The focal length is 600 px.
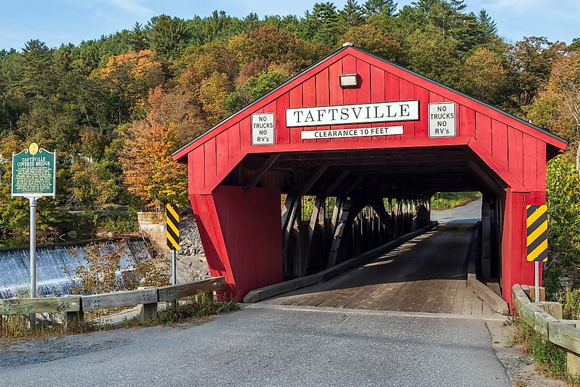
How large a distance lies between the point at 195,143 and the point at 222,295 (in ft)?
9.24

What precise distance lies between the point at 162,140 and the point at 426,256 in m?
21.8

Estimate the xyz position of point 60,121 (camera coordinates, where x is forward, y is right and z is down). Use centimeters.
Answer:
(5913, -2291, -718)

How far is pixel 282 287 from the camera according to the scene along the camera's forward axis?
13050mm

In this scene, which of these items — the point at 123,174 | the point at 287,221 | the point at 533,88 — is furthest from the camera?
the point at 533,88

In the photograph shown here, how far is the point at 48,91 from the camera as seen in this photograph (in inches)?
2561

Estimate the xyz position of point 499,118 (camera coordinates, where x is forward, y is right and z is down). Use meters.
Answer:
(9.75, 3.33, -1.20)

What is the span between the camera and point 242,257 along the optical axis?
38.8ft

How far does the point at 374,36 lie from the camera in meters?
54.4

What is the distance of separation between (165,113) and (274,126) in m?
39.2

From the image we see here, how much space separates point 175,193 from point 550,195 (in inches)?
914

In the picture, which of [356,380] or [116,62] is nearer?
[356,380]

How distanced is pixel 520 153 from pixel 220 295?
566 cm

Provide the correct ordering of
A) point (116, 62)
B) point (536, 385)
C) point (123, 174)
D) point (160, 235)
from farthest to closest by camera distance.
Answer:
point (116, 62) → point (123, 174) → point (160, 235) → point (536, 385)

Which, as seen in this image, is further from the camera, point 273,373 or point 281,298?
point 281,298

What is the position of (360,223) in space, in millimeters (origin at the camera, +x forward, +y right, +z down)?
(22013, 2543, 1066)

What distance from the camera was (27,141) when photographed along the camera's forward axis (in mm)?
52735

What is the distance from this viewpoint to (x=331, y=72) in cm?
1055

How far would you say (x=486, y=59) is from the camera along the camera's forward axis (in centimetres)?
5913

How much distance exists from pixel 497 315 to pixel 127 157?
43.1 meters

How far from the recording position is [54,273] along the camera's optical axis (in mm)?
24530

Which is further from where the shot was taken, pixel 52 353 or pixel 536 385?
pixel 52 353

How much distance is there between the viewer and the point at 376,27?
65460mm
